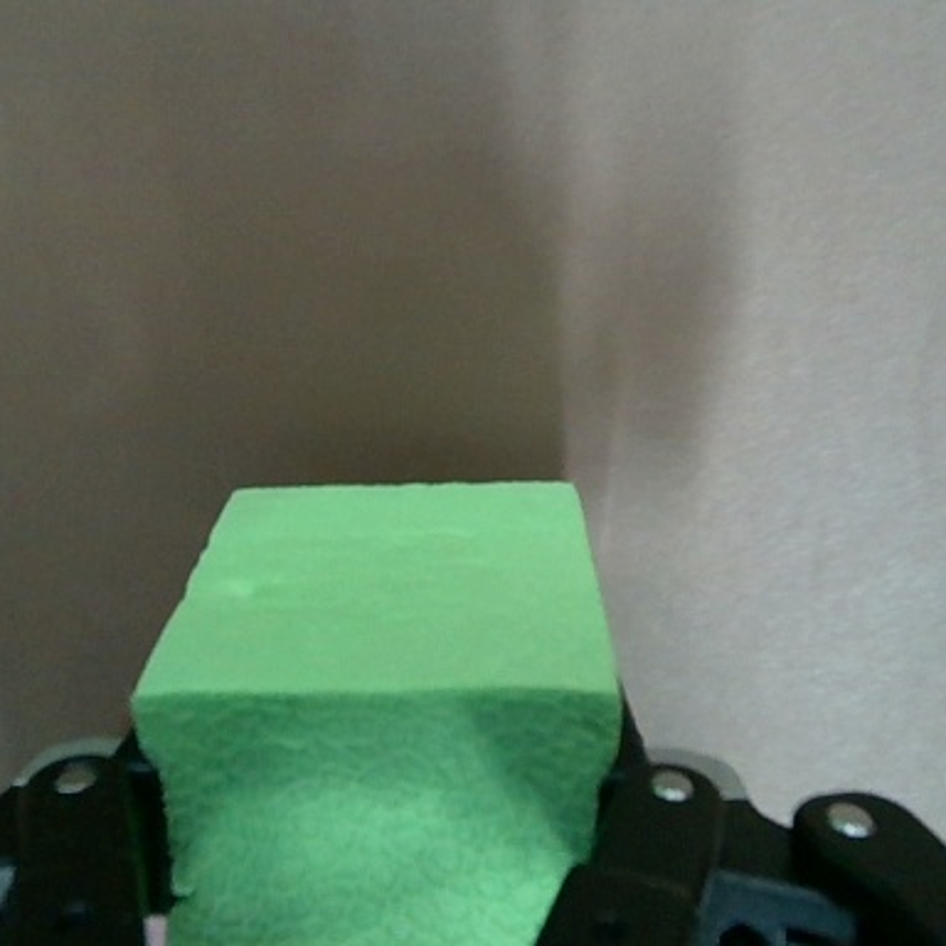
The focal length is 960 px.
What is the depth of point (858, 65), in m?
0.15
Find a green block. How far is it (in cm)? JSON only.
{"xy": [380, 705], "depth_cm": 11.8}
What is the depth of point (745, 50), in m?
0.15
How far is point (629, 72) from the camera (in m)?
0.15
